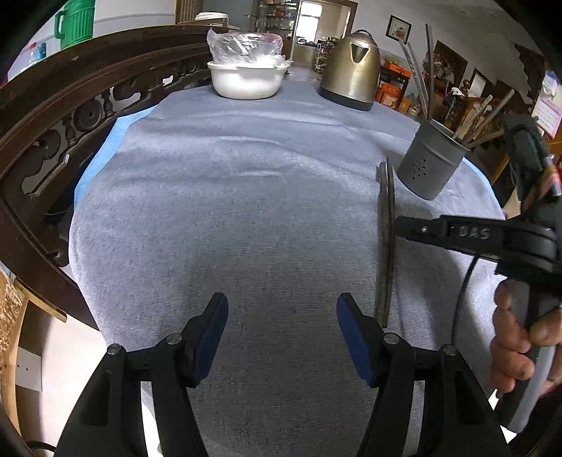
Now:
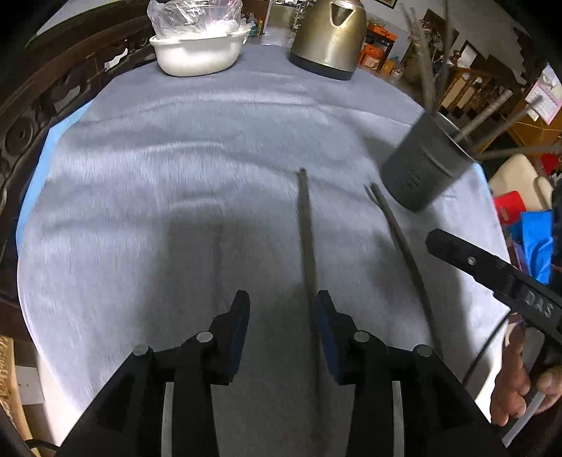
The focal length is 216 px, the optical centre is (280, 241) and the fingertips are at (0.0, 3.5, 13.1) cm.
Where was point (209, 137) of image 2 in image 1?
[265, 137]
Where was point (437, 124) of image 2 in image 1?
[434, 126]
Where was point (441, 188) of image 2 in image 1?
[444, 177]
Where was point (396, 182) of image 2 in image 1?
[409, 176]
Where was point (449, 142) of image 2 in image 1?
[445, 137]
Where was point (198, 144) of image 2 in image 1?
[259, 139]
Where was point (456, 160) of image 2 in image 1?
[451, 149]
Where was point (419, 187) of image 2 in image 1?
[426, 176]
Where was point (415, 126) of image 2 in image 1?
[417, 131]
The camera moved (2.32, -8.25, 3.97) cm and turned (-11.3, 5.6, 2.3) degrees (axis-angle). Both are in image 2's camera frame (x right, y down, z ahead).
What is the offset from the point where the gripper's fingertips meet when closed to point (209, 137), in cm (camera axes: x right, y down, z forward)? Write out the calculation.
In image 1: (265, 137)
Lens distortion: significant, but it mostly cancels in the depth
Without the rotation = (265, 137) rotated by (11.3, -5.6, -2.3) degrees = (234, 77)
Disparity in y = 77 - 137 = -60 px
Pixels from centre = 77 - 241 = -164 px
Depth = (focal length * move down - pixels from centre * move ahead) / disparity = (216 * (-8.25) - (-164) * 3.97) / (-60) = (-1782 - (-651.08)) / (-60) = -1130.92 / (-60) = 18.8 cm
Right of the camera ≈ -7.0 cm
Down from the camera ≈ -10.3 cm
From the fingertips = (right, down, depth) - fingertips = (-7.0, -10.3, 18.8) - (0.0, 3.5, 13.1) = (-7.0, -13.8, 5.7) cm
Between the fingers? no
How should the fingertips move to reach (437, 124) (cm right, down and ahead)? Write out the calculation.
In image 1: (434, 126)
Lens distortion: too large to triangulate
Estimated depth ≈ 13.1 cm
Right of the camera ≈ 13.8 cm
Down from the camera ≈ -10.3 cm
From the fingertips = (right, down, depth) - fingertips = (13.8, -10.3, 13.1) - (0.0, 3.5, 13.1) = (13.8, -13.8, 0.0) cm
Between the fingers? no
